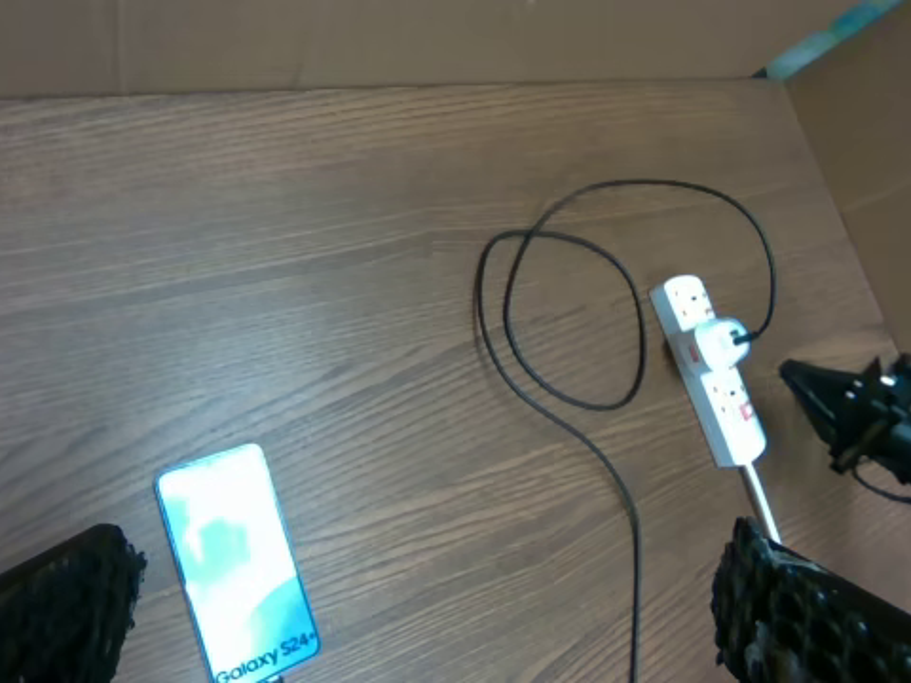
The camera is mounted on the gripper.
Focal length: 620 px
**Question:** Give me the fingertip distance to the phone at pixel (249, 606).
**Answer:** Roughly 15.4 inches.

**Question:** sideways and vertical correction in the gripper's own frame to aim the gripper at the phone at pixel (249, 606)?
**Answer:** 5.1 inches left; 11.2 inches down.

